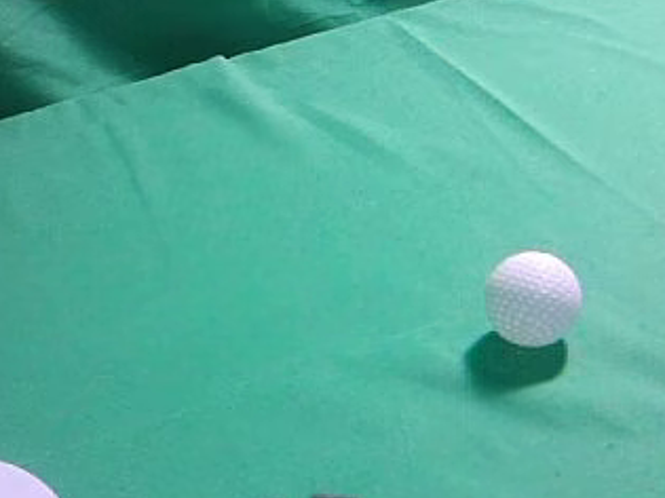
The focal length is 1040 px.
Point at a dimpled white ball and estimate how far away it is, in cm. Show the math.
Position in the image: (533, 298)
Edges: (486, 299), (581, 299)
Span in the image = 581 - 486 = 95 px
Actual span ≈ 3.8 cm
Distance = focal length × actual span / span in the image = 1040 × 3.8 / 95 = 41.6 cm
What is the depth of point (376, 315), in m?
0.479
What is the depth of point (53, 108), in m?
0.730
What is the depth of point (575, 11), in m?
0.732
